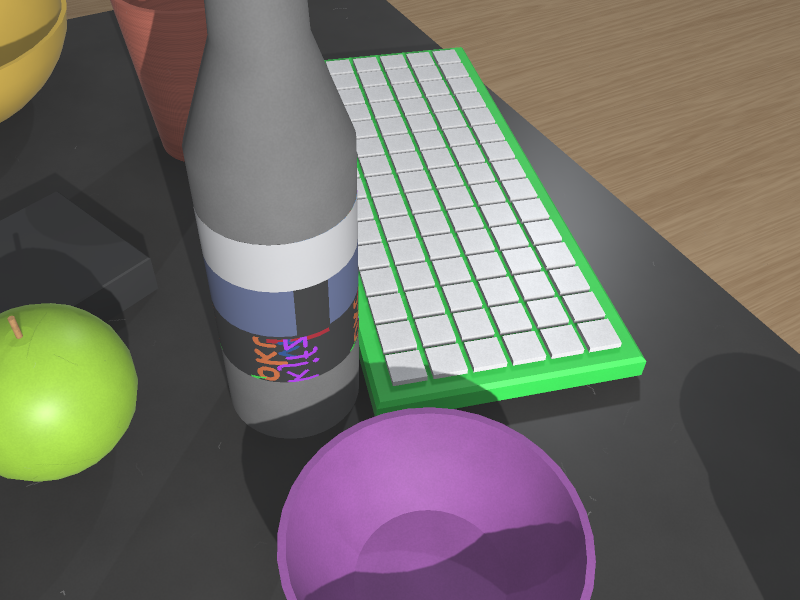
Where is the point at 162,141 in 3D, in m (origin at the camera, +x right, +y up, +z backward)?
(-0.147, 0.098, -0.501)

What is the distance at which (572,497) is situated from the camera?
0.299m

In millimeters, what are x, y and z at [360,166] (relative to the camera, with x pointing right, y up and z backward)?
(-23, 79, -477)

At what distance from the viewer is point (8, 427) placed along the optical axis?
0.297m

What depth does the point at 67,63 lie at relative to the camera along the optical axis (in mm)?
576

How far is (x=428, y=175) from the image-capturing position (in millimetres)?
473

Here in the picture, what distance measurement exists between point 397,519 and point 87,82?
39.6 centimetres

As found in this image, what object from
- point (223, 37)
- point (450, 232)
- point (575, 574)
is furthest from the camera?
point (450, 232)

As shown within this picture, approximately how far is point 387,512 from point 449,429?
4.2cm

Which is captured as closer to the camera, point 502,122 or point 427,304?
point 427,304

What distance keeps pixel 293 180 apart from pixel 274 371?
9.5cm

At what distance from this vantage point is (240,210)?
0.267 meters

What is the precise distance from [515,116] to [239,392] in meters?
0.295

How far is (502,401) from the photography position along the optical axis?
0.377m

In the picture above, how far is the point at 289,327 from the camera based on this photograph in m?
0.307

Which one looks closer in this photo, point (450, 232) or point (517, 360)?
point (517, 360)

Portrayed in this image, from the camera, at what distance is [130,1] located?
18.20 inches
